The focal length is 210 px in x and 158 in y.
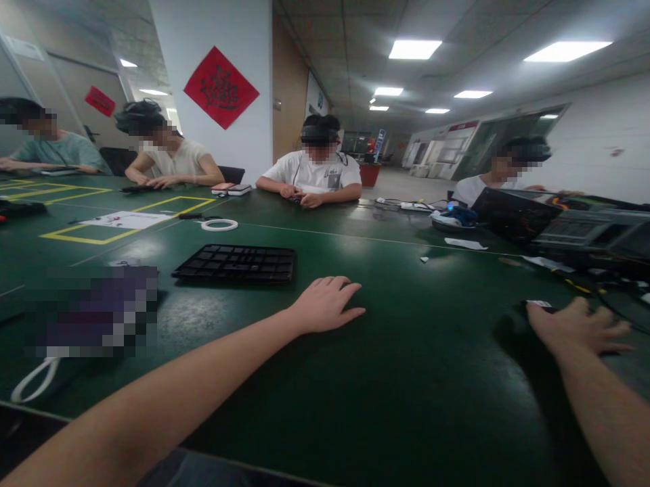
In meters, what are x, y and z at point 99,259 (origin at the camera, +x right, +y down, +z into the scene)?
(-0.460, 0.045, 0.390)

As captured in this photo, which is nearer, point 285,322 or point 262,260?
point 285,322

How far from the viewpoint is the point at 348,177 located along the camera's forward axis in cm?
122.3

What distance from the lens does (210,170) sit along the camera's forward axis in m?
1.234

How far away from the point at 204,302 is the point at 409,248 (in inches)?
22.73

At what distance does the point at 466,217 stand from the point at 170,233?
97.9 centimetres

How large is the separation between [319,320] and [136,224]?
0.721 meters

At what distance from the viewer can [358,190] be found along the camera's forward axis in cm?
114.5

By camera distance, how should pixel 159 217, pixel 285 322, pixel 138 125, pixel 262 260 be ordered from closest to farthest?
pixel 285 322 < pixel 262 260 < pixel 159 217 < pixel 138 125

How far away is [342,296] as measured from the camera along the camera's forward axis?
335mm

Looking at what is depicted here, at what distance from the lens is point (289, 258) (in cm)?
49.5

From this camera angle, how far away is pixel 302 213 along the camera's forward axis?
37.86 inches

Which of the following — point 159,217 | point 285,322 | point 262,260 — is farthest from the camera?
point 159,217

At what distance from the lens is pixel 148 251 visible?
46.5 centimetres

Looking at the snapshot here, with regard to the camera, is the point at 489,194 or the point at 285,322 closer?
the point at 285,322

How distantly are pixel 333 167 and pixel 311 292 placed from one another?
1.120 m

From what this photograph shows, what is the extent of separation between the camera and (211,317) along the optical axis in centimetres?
32.0

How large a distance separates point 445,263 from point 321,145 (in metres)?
0.981

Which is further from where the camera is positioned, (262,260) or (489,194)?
(489,194)

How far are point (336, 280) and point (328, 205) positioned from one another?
834 mm

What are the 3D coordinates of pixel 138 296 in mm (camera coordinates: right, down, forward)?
(-305, 115, 320)

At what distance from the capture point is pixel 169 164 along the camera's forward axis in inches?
49.65

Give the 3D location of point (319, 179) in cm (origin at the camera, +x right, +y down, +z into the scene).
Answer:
(-3.6, -50.2, 124.3)
